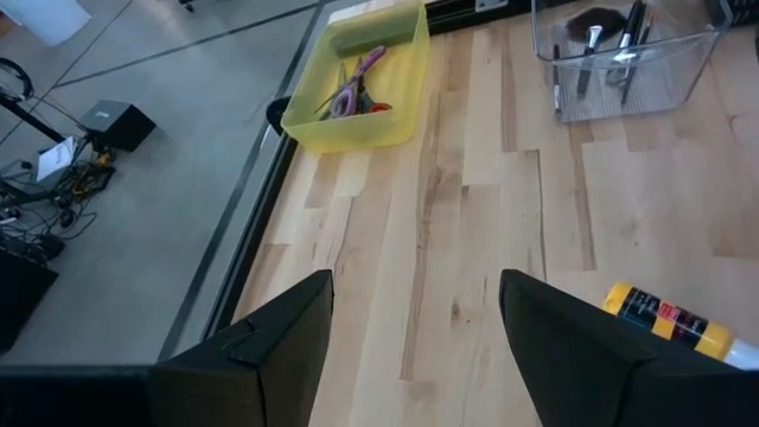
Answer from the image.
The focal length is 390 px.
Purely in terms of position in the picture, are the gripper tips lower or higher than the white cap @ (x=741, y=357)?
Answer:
Higher
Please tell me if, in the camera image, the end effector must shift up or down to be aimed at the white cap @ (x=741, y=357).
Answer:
Down
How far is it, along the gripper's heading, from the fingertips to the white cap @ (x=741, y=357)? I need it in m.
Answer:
0.114 m
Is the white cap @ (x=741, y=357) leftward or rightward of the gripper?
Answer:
Right
